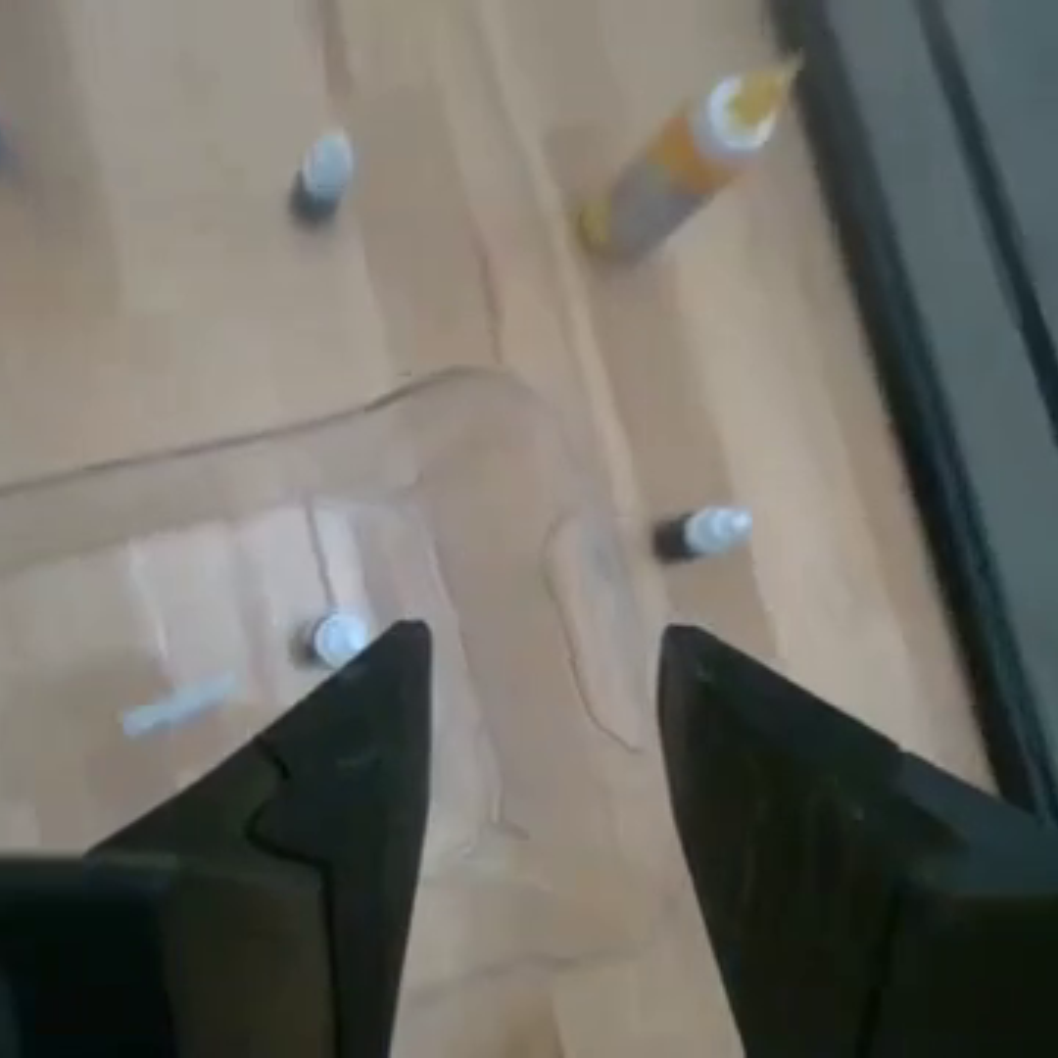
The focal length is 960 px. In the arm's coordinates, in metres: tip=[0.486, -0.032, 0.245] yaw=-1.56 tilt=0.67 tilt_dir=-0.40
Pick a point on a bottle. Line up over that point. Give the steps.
Bottle: pixel (715, 133)
Where the gripper would land: (275, 745)
Gap right in the picture ≈ 0.134 m
Gap up in the picture ≈ 0.215 m
Picture right, in the arm's axes = (cos(yaw), sin(yaw)) = (cos(-1.56), sin(-1.56)) = (0.011, -1.000)
Picture up, in the arm's axes = (-sin(yaw), cos(yaw)) = (1.000, 0.011)
Move = gap right × picture right + gap up × picture up = 0.134 × (0.011, -1.000) + 0.215 × (1.000, 0.011) = (0.216, -0.132) m
Goal = tip + move = (0.486, -0.032) + (0.216, -0.132) = (0.702, -0.164) m
Length of the move = √(0.216² + (-0.132)²) = 0.253 m
Lined up already (within 0.02 m)? 0.253 ≥ 0.02, so no
